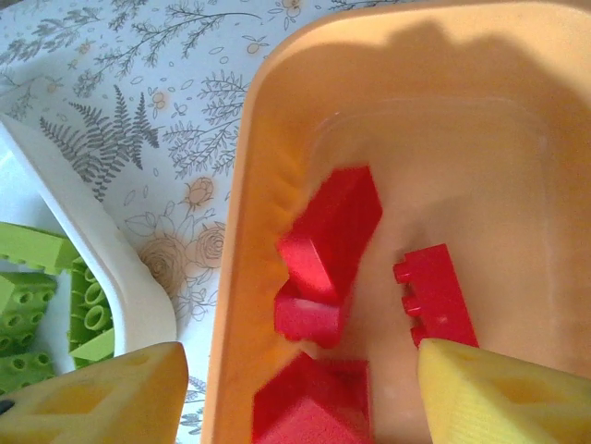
If someone meant to list the lime green brick at pixel (43, 250) and the chunky red lego at pixel (434, 301) from right to left but mistakenly went left to right, which would they name first, the chunky red lego at pixel (434, 301) or the lime green brick at pixel (43, 250)?
(A) the chunky red lego
(B) the lime green brick
(B) the lime green brick
To bring the lime green brick at pixel (43, 250) horizontally closer to the chunky red lego at pixel (434, 301), is moving it rightward in the image the wrong way?
(A) yes
(B) no
(B) no
Would a gripper entering from the left border of the photo reach the orange tub at pixel (463, 101) sooner than one entering from the right border?
(A) yes
(B) no
(B) no
